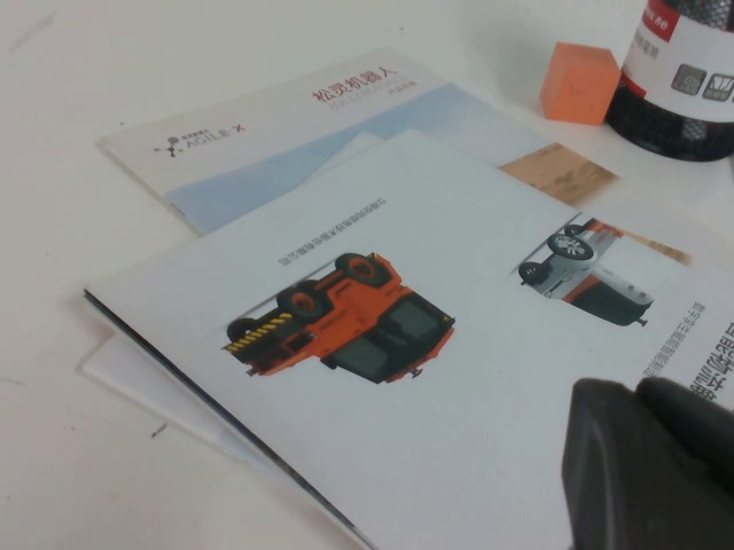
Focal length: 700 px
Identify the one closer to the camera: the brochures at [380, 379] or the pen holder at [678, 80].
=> brochures
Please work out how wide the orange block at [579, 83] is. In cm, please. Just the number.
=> 4.5
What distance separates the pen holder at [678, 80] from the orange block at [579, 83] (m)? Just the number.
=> 0.057
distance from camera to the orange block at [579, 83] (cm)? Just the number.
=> 42.8
